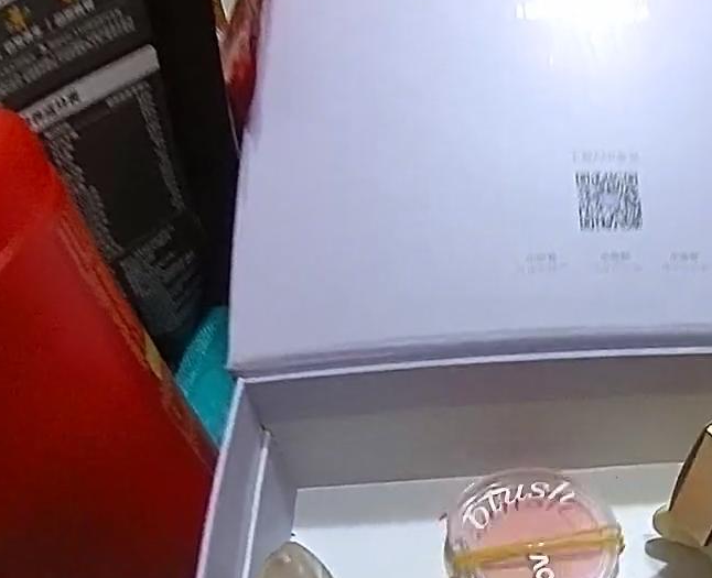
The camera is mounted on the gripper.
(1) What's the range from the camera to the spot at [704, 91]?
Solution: 196 mm.
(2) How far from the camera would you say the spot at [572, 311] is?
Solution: 180 mm.
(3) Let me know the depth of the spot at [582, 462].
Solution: 206 mm.
